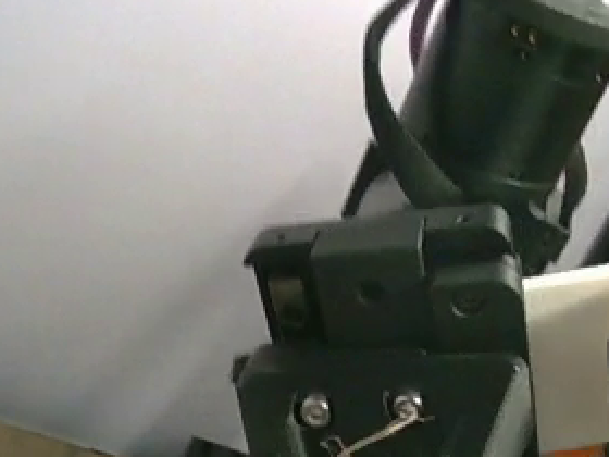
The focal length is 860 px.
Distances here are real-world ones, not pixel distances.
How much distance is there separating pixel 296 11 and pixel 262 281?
513 mm

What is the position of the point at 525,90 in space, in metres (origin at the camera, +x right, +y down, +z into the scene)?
(0.064, -0.040, 0.247)

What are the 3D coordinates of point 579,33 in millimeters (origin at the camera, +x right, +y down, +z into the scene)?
(77, -55, 240)

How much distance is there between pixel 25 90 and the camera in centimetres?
71.8

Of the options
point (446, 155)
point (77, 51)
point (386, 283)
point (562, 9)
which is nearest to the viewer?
point (386, 283)

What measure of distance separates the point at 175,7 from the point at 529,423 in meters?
0.570

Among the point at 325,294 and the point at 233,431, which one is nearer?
the point at 325,294

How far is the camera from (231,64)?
707 mm

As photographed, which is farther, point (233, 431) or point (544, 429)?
point (233, 431)

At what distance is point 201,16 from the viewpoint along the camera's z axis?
69.3 cm

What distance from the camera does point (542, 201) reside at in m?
0.271

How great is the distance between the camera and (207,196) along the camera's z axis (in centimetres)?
75.0

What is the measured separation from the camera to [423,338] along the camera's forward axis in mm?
200

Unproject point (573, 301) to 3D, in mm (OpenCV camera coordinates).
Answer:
(66, 18, 208)

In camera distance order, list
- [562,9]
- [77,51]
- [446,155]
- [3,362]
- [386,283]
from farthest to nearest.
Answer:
1. [3,362]
2. [77,51]
3. [446,155]
4. [562,9]
5. [386,283]

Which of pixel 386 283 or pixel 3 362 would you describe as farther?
pixel 3 362

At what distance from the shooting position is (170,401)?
82.9 centimetres

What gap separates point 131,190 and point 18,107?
0.117 metres

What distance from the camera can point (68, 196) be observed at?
2.468ft

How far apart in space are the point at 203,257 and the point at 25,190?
0.168 metres

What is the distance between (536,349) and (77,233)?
61.5cm

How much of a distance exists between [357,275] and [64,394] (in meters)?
0.692

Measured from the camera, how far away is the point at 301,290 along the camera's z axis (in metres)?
0.210
